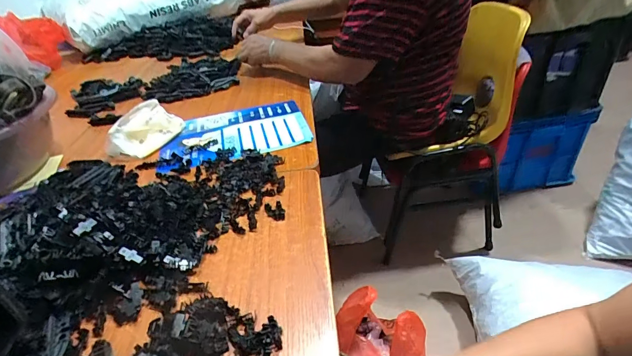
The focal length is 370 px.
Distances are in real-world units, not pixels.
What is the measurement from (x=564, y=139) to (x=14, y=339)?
1553 mm

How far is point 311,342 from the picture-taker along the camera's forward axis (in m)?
0.36

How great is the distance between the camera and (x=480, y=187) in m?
1.06

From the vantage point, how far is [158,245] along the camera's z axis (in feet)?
1.46

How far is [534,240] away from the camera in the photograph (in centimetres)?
134.2

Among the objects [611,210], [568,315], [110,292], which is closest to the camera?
[568,315]

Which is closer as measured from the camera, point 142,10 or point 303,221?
point 303,221

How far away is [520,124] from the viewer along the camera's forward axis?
122.5 centimetres

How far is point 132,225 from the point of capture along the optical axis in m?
0.44

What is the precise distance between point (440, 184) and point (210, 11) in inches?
50.15

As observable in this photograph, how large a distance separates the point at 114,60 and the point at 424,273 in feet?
4.21

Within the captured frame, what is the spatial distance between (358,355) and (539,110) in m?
0.98

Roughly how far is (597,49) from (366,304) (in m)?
1.17

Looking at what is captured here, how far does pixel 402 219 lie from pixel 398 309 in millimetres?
251

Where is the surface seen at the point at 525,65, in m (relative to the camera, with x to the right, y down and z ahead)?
(0.539, -0.289, 0.949)

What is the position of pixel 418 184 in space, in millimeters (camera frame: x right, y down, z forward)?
(279, 18, 1005)

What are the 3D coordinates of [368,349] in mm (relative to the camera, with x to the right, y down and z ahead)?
(119, 391, 839)

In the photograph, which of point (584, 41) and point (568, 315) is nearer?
point (568, 315)

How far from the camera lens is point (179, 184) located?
0.57m

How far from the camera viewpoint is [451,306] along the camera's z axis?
1026mm

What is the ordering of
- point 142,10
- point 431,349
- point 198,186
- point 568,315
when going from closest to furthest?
point 568,315, point 198,186, point 431,349, point 142,10

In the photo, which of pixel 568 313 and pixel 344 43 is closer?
pixel 568 313

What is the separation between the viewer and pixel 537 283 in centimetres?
85.5
